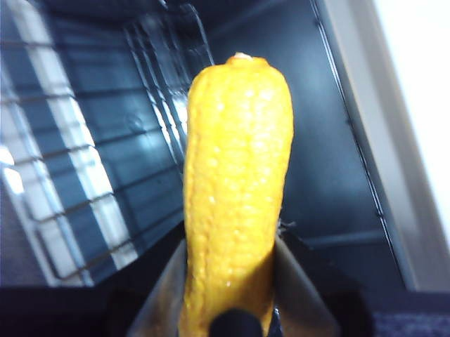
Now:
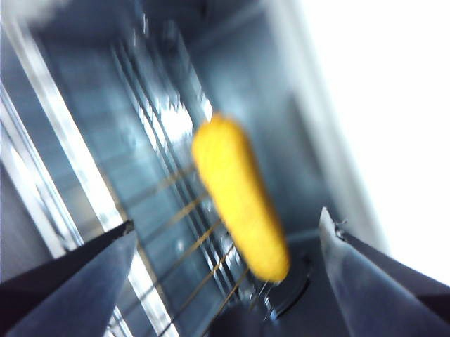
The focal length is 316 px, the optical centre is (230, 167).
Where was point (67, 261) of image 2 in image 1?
on the gripper
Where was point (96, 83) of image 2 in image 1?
[106, 65]
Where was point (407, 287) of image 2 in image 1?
on the gripper
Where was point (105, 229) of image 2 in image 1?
[104, 223]
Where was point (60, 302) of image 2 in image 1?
on the gripper
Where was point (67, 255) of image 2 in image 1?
on the gripper
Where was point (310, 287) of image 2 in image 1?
on the gripper
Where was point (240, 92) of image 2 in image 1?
hidden
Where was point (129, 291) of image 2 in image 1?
on the gripper
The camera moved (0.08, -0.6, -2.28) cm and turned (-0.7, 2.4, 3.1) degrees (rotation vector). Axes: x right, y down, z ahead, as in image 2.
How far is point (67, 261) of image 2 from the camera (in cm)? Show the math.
Match in image 1: it moves with the camera, so can't triangulate
Estimated depth: about 7.2 cm
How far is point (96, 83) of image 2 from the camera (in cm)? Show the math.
Match in image 1: (106, 65)
Lens distortion: small
Corrected for the turn = (106, 65) rotated by (0.7, -2.4, -3.1) degrees = (84, 66)
Shift in y = 66 - 83 = -17 px
Pixels from centre = 66 - 167 = -101 px
Depth = (focal length * move down - pixels from centre * move ahead) / shift = (316 * (-0.6) - (-101) * (-2.28)) / (-17) = (-189.6 - 230.28) / (-17) = -419.88 / (-17) = 24.7 cm
